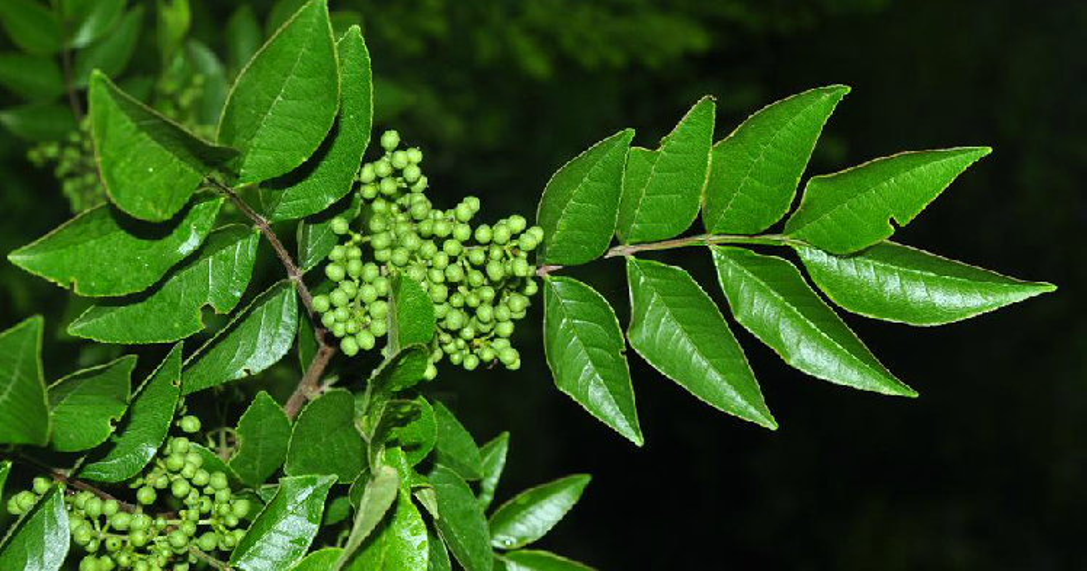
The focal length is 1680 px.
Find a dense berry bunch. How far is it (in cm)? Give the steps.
Location: (430, 259)
Edge pixels: (340, 218), (515, 320)
Apparent size = sqrt((515 - 340)^2 + (320 - 218)^2) = 203 px
Actual size ≈ 5.2 cm
Distance = focal length * actual size / apparent size = 1680 * 5.2 / 203 = 43.0 cm
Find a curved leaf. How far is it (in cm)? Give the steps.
Location: (115, 250)
Edge pixels: (13, 263), (209, 231)
Apparent size = sqrt((209 - 13)^2 + (263 - 231)^2) = 199 px
Actual size ≈ 4.5 cm
Distance = focal length * actual size / apparent size = 1680 * 4.5 / 199 = 38.0 cm
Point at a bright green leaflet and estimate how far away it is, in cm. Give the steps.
Location: (913, 285)
Edge pixels: (808, 270), (1055, 288)
Apparent size = sqrt((1055 - 808)^2 + (288 - 270)^2) = 248 px
Actual size ≈ 6.3 cm
Distance = focal length * actual size / apparent size = 1680 * 6.3 / 248 = 42.7 cm
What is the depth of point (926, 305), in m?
0.420
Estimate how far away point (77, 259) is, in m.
0.378
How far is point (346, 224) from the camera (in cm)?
42.2
